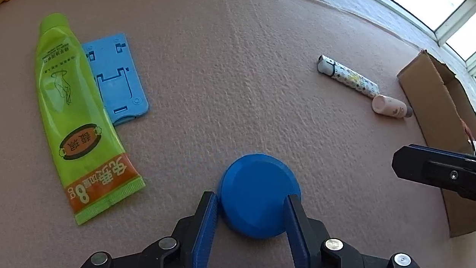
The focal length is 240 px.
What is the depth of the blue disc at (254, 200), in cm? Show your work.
Actual size: about 4.8 cm
Opposite edges: (240, 232), (274, 157)
Size in the image = sqrt((274 - 240)^2 + (232 - 157)^2) = 82 px
Distance from the camera = focal length * actual size / size in the image = 240 * 4.8 / 82 = 14.0 cm
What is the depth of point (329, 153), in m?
0.18
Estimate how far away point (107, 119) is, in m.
0.12
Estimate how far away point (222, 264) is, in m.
0.12
